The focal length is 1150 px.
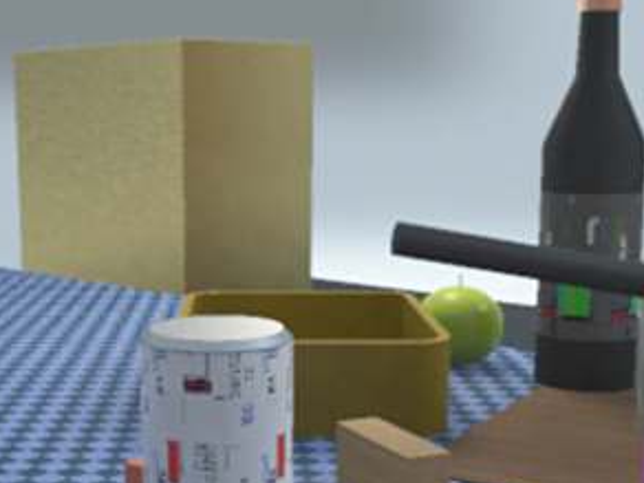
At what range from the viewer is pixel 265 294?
3.191ft

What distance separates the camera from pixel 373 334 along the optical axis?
98.2 cm

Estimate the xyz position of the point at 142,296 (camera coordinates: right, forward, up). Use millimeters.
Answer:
(-215, 1356, -66)

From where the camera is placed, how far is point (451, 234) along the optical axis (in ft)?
2.346

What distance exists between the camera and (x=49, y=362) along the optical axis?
0.984 meters

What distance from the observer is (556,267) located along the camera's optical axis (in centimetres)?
72.5

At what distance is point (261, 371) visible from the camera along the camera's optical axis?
0.472 meters

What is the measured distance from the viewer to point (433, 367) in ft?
2.514

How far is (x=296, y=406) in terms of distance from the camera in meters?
0.760

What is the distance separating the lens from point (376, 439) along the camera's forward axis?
2.048 ft
